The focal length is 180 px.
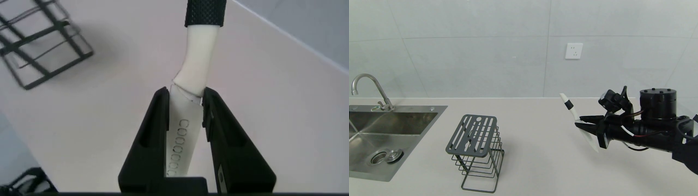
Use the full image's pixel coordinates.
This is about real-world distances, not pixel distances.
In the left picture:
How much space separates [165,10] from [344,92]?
42.6cm

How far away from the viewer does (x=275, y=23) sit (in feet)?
1.448

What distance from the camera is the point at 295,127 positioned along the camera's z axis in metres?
0.326

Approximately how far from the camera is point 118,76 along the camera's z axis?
13.70 inches

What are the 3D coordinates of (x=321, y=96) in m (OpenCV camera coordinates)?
(0.298, -0.004, 0.354)

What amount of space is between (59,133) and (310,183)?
1.401 ft

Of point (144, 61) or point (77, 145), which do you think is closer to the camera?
point (77, 145)

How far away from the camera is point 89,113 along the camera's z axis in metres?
0.317

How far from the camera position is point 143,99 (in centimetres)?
33.2

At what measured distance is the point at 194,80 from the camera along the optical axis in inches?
4.29

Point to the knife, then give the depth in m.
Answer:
[197, 60], 0.104 m

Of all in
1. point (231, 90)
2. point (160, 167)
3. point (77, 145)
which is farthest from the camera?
point (231, 90)

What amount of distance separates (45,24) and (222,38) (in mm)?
396

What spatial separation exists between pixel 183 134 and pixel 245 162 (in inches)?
2.37

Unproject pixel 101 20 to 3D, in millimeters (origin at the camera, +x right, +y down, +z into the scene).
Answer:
(-167, -181, 404)

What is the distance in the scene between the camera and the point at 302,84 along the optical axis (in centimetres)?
36.3

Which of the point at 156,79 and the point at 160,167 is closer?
the point at 160,167

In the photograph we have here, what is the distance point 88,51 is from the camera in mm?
368
